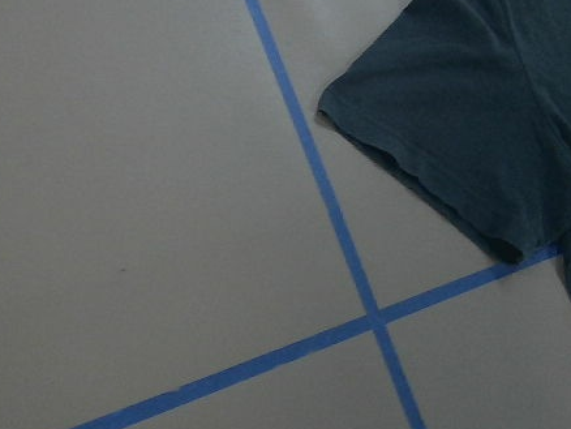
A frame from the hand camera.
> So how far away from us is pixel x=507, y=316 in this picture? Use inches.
~16.7 inches
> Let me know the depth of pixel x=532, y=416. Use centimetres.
~40.4 centimetres
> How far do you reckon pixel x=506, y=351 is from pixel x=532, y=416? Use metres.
~0.044 metres
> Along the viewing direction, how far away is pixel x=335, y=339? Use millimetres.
~387 millimetres
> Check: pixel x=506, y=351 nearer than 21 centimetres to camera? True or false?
False
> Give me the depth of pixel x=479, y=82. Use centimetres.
~48.0 centimetres
